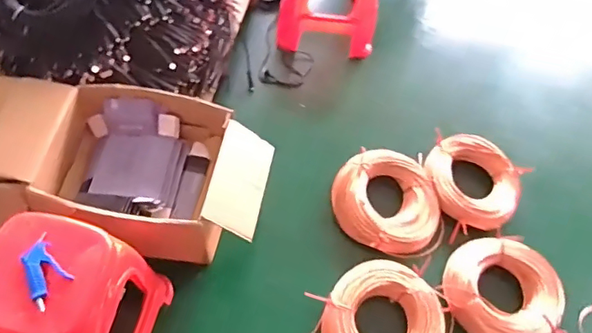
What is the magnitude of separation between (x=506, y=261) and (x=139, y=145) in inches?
48.29

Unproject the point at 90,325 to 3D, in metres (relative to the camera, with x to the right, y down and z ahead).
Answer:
(-0.441, 0.340, 1.057)

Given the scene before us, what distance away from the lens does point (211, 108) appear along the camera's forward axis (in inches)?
63.09

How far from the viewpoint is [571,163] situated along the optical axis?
235.1 cm

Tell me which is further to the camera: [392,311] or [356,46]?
[356,46]

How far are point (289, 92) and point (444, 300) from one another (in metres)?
0.96

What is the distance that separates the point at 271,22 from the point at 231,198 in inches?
41.22

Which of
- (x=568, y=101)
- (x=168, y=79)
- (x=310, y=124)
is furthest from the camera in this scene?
(x=568, y=101)

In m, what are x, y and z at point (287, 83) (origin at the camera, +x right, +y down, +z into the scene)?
(-0.037, -0.334, 2.046)

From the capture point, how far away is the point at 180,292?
1.54 metres

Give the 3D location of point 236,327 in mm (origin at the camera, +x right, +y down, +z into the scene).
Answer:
(-184, 498, 1546)

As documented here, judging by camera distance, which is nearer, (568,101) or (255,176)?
(255,176)

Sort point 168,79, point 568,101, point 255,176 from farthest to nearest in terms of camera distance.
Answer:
point 568,101 > point 168,79 > point 255,176

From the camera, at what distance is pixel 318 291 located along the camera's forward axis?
1603 mm

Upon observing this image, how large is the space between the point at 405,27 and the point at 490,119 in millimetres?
570

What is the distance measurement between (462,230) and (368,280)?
0.39 meters

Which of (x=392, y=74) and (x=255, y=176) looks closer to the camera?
(x=255, y=176)

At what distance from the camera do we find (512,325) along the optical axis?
5.344 feet

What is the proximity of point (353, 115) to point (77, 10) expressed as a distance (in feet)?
3.45

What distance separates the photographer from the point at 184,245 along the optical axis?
4.413 feet

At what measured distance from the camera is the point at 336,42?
2.06 metres

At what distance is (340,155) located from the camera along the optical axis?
186.0 centimetres

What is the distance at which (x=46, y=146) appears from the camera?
4.574 feet
